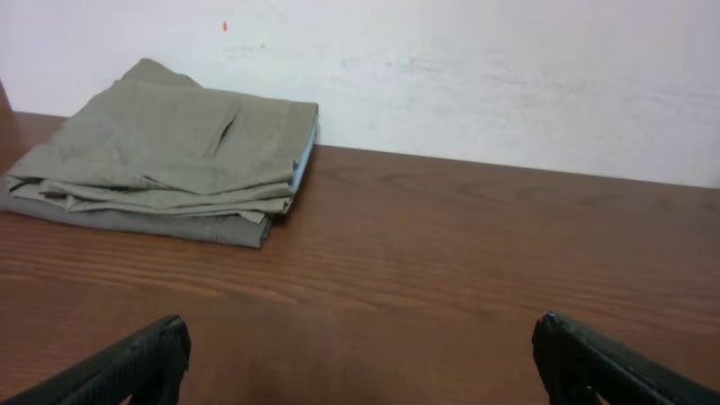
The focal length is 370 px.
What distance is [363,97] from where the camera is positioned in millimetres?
558

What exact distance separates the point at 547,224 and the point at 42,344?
0.527 m

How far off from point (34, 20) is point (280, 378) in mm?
613

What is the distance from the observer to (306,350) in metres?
0.278

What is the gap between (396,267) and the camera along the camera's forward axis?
0.373 m

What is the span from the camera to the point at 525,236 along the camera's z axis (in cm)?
45.1

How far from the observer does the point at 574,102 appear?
557 mm

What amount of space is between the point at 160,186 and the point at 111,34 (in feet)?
0.981

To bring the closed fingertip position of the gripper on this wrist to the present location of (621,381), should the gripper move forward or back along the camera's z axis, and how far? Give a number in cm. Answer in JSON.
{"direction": "back", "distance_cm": 3.1}

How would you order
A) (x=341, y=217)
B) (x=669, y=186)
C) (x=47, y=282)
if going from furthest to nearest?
(x=669, y=186)
(x=341, y=217)
(x=47, y=282)

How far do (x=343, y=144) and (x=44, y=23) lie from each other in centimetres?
45.8

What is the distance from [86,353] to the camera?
253 millimetres

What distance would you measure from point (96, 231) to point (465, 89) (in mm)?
502

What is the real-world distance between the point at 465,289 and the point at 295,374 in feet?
0.593

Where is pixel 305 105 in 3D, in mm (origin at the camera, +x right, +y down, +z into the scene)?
(-84, -143, 531)

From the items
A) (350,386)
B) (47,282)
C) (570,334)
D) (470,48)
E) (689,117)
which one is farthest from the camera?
(689,117)

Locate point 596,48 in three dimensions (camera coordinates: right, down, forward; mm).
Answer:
(333, -220, 516)

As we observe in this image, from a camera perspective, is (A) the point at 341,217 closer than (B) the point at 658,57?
Yes

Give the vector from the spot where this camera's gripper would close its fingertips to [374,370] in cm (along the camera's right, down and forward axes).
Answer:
(0.9, 9.1, 17.6)

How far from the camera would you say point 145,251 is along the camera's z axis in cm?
34.6

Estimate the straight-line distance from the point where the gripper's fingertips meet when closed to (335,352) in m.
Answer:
0.203

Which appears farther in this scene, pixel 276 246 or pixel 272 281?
pixel 276 246

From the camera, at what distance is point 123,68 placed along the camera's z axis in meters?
0.545

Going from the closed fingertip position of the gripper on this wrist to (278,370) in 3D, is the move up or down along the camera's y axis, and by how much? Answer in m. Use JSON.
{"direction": "down", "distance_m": 0.086}

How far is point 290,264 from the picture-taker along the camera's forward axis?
35.5cm

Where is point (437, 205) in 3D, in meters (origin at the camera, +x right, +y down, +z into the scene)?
(0.099, 0.003, 0.488)

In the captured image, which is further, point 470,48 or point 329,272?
point 470,48
